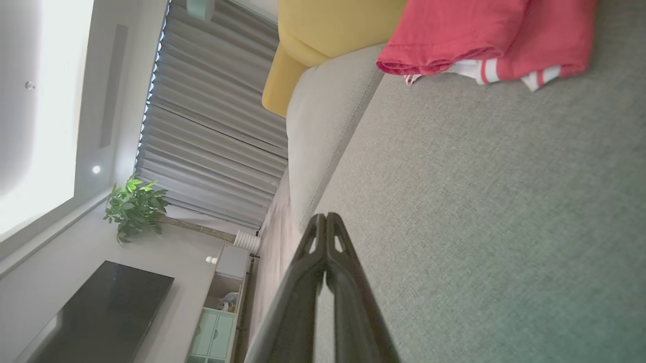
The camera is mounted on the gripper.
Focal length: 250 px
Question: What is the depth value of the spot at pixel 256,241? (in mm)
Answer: 3549 mm

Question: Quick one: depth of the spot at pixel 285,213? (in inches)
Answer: 104.9 in

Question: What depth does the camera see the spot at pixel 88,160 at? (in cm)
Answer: 294.2 cm

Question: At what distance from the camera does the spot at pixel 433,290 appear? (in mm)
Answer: 156 mm

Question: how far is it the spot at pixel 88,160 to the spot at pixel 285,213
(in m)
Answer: 2.560 m

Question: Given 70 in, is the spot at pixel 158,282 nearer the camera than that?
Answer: no

